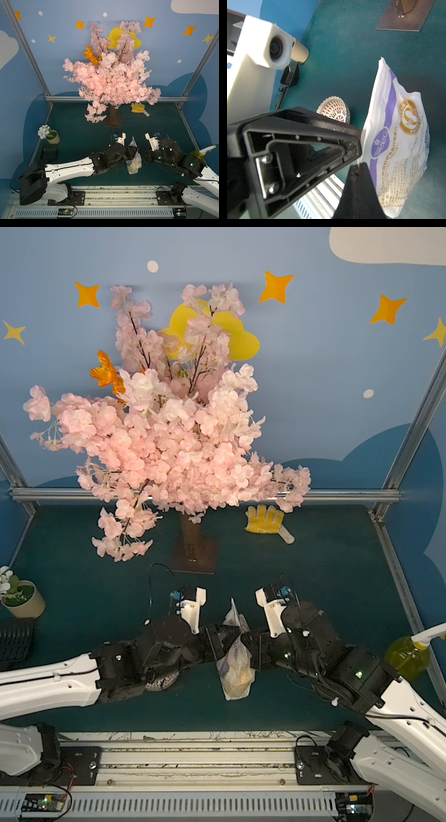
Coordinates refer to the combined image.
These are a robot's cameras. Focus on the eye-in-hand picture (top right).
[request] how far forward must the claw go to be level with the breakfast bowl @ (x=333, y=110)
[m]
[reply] 0.256m.
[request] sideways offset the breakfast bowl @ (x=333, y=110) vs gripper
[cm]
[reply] Left: 6.2cm.
